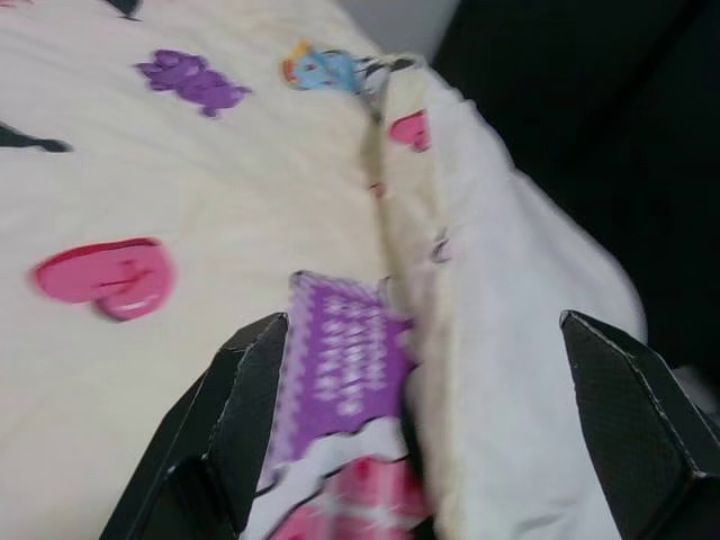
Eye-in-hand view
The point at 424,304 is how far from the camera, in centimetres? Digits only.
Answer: 28.7
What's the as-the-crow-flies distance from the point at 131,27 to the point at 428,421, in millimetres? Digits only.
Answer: 503
